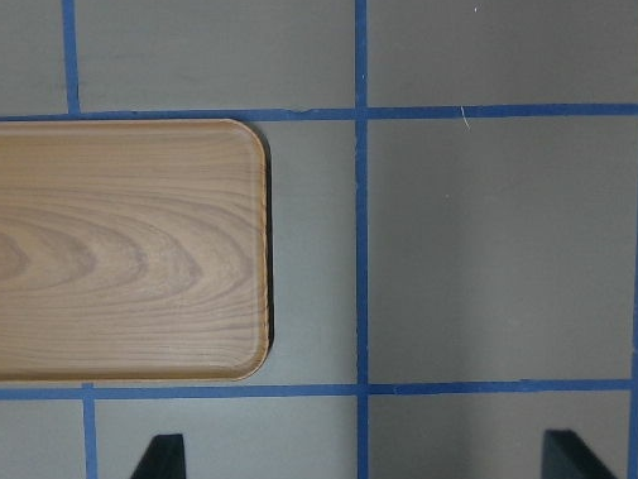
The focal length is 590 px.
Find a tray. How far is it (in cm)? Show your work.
Position in the image: (81, 250)
Endpoints: (87, 121), (89, 379)
Size in pixels = √((89 − 87)² + (379 − 121)²) = 258 px
Actual size ≈ 22.4 cm
Distance from the camera = focal length × actual size / size in pixels = 590 × 22.4 / 258 = 51.2 cm
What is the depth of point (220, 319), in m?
0.51
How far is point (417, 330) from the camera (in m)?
0.51
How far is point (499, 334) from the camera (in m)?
0.52
